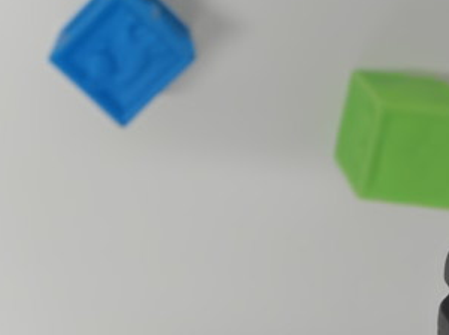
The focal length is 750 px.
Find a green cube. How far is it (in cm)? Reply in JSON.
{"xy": [407, 142], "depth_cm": 39.2}
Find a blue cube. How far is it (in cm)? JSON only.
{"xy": [126, 45], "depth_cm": 38.0}
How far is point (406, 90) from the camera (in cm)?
40.9
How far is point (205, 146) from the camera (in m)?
0.447
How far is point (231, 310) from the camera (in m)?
0.477
